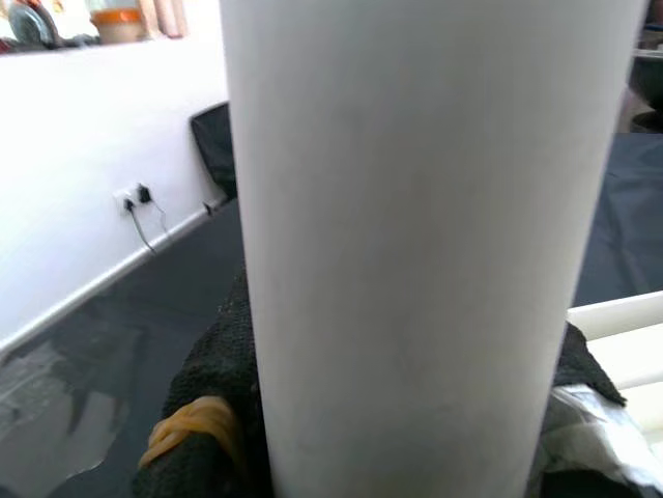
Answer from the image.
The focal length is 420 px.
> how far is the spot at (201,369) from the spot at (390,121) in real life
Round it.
4 cm
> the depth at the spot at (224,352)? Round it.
6 cm
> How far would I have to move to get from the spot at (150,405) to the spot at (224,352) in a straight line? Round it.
20 cm
